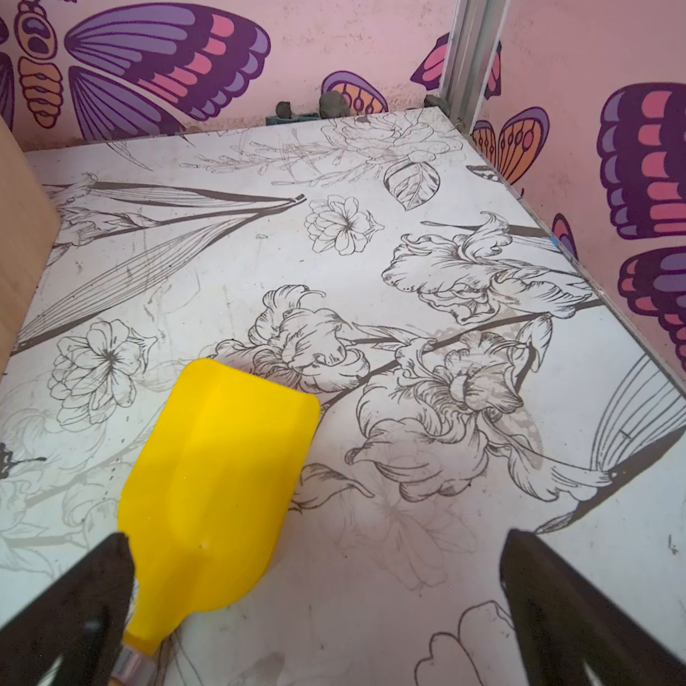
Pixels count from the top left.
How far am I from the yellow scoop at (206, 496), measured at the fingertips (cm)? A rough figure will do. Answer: 8
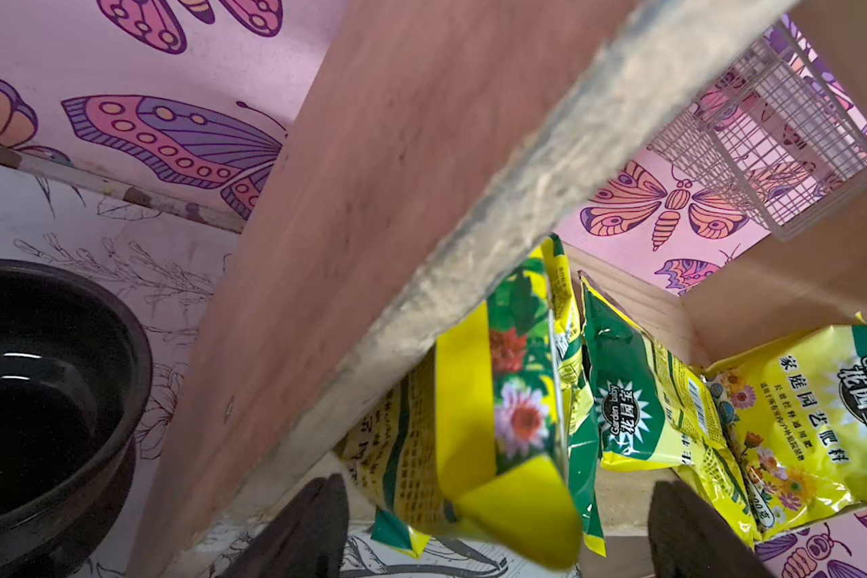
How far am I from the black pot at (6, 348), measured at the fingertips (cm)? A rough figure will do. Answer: 22
